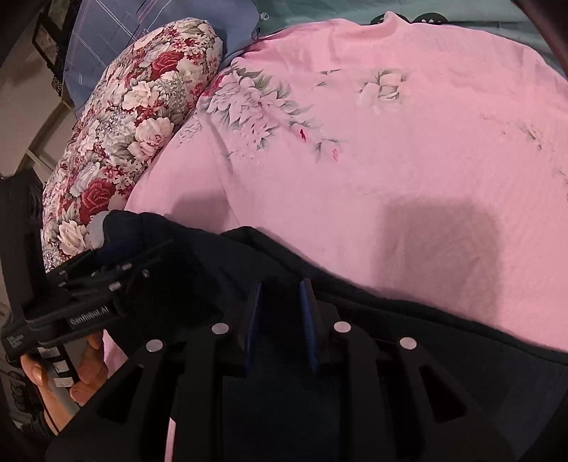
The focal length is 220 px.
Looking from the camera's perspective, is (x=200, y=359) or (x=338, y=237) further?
(x=338, y=237)

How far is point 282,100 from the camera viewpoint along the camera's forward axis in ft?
0.75

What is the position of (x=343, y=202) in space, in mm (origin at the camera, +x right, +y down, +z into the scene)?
(45, -22, 154)

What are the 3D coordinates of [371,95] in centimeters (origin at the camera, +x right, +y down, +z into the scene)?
(9.2, -13.9, 17.6)

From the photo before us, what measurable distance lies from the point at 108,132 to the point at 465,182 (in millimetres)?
482

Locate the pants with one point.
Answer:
[473, 350]

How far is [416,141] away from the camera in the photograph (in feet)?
0.47

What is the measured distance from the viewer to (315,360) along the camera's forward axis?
64mm

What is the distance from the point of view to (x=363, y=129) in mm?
168

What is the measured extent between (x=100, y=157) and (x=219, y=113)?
0.22 meters

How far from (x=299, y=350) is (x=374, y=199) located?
4.39 inches

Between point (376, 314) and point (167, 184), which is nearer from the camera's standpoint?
point (376, 314)

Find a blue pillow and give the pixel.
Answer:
[124,32]

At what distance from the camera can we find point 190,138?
0.968ft

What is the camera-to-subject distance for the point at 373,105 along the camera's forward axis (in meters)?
0.17

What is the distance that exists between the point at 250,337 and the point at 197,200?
0.630 ft

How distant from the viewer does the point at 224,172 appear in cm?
22.4

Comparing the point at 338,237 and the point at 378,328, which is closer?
the point at 378,328

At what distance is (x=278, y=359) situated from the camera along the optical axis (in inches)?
4.63
